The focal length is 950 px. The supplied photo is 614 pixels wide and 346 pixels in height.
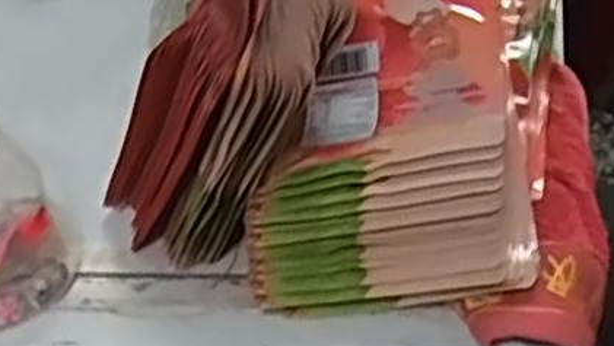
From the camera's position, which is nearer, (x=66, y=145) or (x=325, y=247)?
(x=325, y=247)

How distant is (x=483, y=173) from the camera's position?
53.5cm

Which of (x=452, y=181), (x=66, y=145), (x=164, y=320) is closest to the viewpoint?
(x=452, y=181)

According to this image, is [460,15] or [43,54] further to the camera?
[43,54]

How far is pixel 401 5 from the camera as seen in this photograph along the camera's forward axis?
0.660m

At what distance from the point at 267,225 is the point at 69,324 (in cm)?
14.5

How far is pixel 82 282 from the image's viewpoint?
63.6 cm

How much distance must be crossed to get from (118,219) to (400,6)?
242 millimetres

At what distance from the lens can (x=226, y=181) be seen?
56.4cm

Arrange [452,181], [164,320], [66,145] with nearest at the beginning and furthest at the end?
[452,181] < [164,320] < [66,145]

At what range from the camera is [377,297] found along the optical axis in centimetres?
56.4

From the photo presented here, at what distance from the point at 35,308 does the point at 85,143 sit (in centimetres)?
14.9

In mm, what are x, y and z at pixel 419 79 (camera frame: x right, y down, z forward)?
(76, -63, 633)

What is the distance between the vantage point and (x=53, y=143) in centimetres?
74.5

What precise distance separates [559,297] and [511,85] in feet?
0.493

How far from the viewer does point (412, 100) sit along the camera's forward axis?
62.9 centimetres

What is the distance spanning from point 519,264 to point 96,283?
27.1cm

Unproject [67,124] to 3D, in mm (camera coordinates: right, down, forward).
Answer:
(-180, -37, 747)

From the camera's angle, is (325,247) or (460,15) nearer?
(325,247)

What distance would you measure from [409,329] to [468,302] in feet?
0.126

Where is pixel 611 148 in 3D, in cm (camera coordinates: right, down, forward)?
(50.5, -4.0, 152.9)

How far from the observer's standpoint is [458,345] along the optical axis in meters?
0.549

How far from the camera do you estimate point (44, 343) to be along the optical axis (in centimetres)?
60.9
